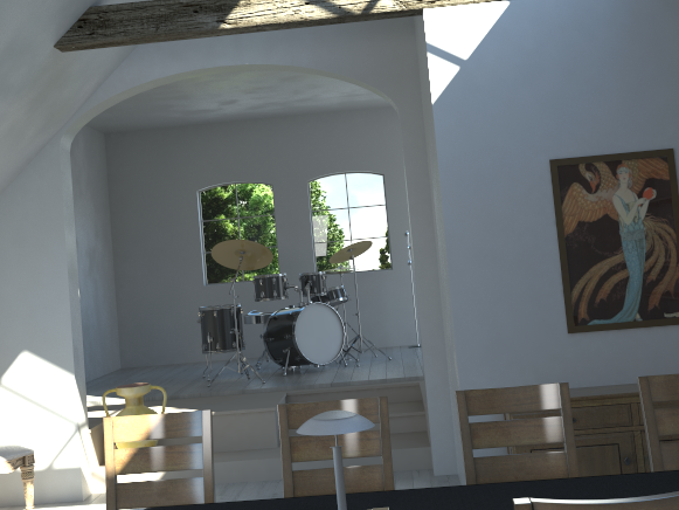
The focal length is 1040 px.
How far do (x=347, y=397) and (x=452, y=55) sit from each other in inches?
153

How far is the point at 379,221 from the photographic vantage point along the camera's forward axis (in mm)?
12882

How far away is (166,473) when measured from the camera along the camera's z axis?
7.95 metres

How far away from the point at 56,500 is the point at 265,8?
394cm

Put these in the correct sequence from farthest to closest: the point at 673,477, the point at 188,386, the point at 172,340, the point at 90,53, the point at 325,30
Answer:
the point at 172,340 > the point at 188,386 > the point at 325,30 > the point at 90,53 > the point at 673,477

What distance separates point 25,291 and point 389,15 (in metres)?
3.46

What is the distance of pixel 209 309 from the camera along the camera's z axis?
1052cm

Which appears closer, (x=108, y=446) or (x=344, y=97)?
(x=108, y=446)

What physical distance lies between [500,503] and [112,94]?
17.0ft

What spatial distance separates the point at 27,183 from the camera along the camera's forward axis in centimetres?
774

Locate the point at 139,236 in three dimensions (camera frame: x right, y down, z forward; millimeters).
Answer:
(-2501, -227, 12906)

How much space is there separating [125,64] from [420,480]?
3733mm

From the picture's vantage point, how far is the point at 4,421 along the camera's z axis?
7741mm

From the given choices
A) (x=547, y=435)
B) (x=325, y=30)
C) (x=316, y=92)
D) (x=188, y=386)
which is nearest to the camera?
(x=547, y=435)

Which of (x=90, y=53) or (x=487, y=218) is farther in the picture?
(x=90, y=53)

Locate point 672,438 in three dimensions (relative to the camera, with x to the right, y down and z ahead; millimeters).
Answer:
(1854, 1013, 5936)

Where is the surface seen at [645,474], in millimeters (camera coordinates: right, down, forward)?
(1072, 765, 3742)

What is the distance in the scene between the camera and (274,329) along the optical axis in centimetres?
1065

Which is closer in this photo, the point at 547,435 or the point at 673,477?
the point at 673,477

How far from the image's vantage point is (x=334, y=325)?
10648mm

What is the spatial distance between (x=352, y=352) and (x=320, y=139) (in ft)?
8.67

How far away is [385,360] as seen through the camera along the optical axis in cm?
1105

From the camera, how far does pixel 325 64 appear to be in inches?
301
